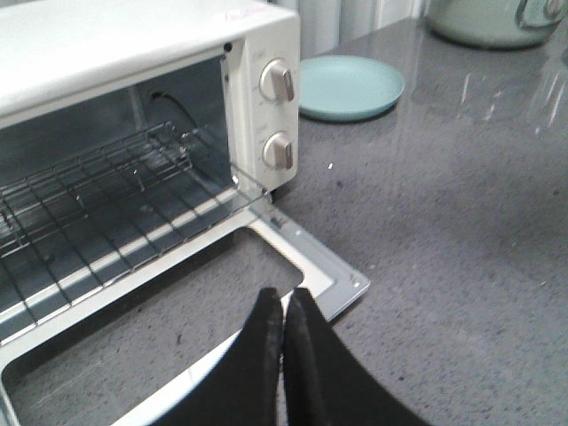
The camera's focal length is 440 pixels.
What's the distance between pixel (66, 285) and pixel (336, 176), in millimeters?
About 315 mm
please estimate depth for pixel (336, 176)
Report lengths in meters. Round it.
About 0.54 m
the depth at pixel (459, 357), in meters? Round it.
About 0.35 m
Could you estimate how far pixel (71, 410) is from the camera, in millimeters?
About 322 mm
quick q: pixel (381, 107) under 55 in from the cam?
Yes
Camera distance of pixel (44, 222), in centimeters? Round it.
About 44 cm
